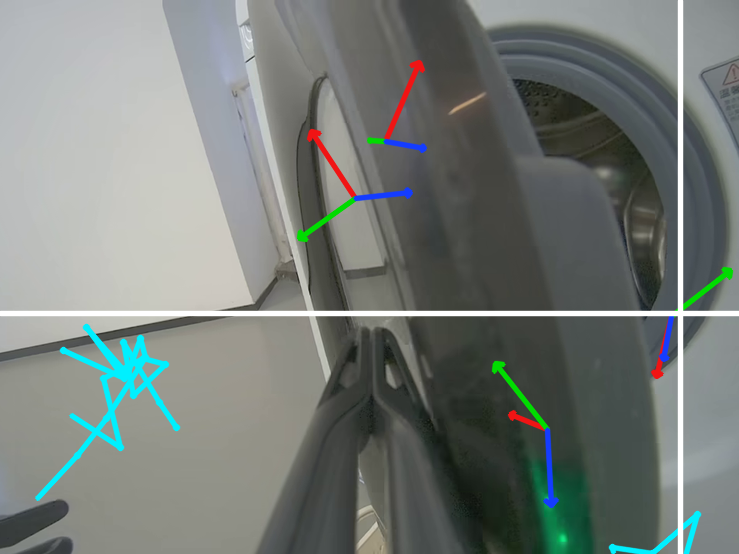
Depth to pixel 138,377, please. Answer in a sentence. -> Pixel 138,377 sits about 115.8 centimeters away.
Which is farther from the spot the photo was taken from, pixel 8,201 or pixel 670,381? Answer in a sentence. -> My answer is pixel 8,201.
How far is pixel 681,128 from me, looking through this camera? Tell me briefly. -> About 20.5 centimeters.
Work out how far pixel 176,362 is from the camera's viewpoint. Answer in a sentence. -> That's 121.8 centimeters.
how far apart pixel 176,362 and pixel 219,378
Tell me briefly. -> Roughly 25.2 centimeters.
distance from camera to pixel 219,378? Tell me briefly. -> Around 106.9 centimeters.
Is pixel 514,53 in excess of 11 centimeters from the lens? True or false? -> True.
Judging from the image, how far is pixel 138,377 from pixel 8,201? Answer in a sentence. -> I get 86.1 centimeters.
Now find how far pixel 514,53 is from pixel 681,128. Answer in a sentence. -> The distance is about 10.2 centimeters.
